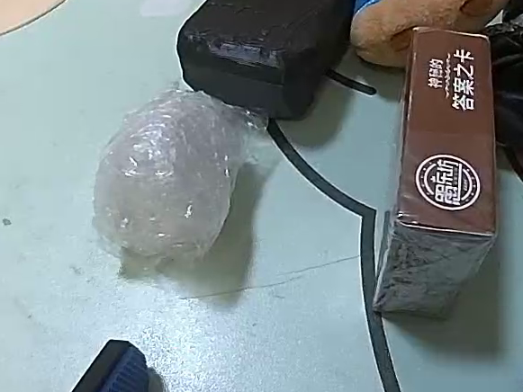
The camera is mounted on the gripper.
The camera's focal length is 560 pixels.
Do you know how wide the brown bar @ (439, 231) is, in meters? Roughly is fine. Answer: Roughly 0.02 meters.
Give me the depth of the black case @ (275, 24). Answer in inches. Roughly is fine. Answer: Roughly 6 inches from the viewpoint.
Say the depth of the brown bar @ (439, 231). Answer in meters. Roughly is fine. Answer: 0.09 meters, roughly.
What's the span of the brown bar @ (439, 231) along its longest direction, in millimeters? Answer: It measures roughly 65 millimeters.
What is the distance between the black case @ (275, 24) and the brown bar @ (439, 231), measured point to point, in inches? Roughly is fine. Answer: About 3 inches apart.
